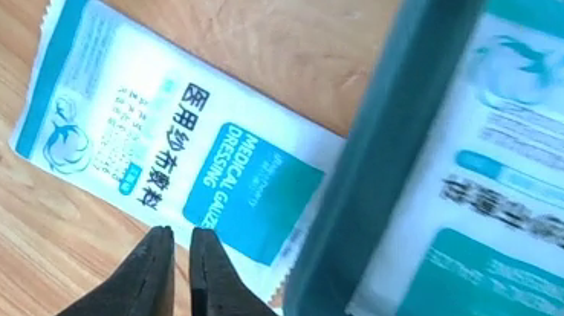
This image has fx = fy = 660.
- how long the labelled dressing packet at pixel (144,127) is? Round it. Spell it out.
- ten centimetres
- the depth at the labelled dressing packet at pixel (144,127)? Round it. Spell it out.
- twenty centimetres
